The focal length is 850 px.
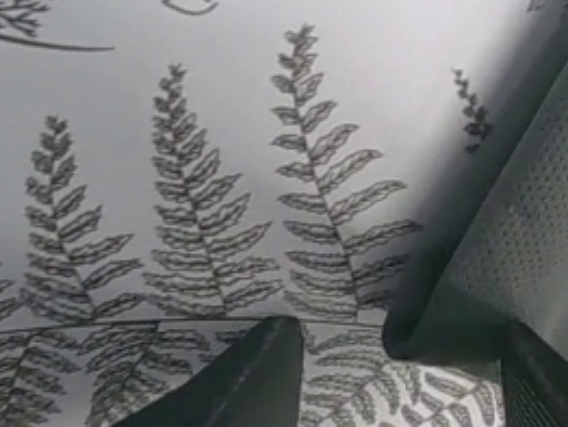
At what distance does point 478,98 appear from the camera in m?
0.14

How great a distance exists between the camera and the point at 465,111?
0.465 feet

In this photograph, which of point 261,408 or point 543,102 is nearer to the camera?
point 261,408

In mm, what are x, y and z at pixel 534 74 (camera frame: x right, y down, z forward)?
(43, -24, 142)

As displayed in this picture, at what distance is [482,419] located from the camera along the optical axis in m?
0.18

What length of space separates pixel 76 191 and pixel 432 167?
0.06 m

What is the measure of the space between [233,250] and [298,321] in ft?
0.06

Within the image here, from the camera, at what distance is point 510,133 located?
147mm

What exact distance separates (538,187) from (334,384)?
54mm

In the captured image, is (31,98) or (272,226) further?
(272,226)

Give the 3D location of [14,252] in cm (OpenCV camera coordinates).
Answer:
(-3.9, 0.6, 13.0)

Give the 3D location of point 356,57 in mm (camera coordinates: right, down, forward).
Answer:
(11, -24, 131)

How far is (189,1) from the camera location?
120 millimetres

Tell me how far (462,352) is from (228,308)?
1.76 inches

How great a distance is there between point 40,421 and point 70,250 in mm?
32

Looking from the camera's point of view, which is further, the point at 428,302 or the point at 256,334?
the point at 428,302

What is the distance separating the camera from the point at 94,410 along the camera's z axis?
0.484 ft

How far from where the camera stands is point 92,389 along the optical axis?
0.14m

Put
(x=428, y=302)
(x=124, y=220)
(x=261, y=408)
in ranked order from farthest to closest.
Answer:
1. (x=428, y=302)
2. (x=124, y=220)
3. (x=261, y=408)

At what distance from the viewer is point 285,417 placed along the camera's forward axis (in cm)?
12.8

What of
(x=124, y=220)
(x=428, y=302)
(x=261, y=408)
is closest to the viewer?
(x=261, y=408)

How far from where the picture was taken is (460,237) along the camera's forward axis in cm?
15.4

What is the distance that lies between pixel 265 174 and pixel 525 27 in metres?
0.05
